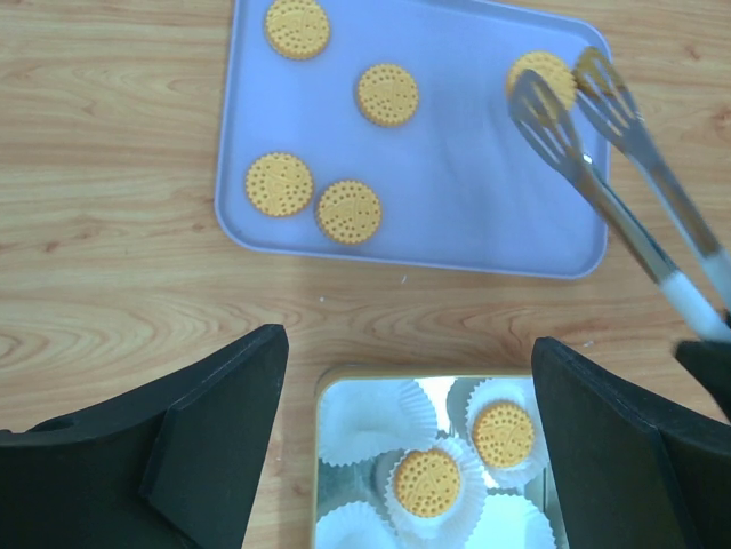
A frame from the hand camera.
1. does the gripper need to shift left to line up with the cookie @ (385, 85)
yes
2. Sideways adjustment for the lilac tray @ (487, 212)? Report lengths in centimeters.
5.9 cm to the right
3. how far in front of the tool tip is the cookie @ (385, 85), along the approach
Report lengths in centimeters.
27.8 cm
4. How far must I push the gripper forward so the fingertips line up with the lilac tray? Report lengths in centimeters.
21.7 cm
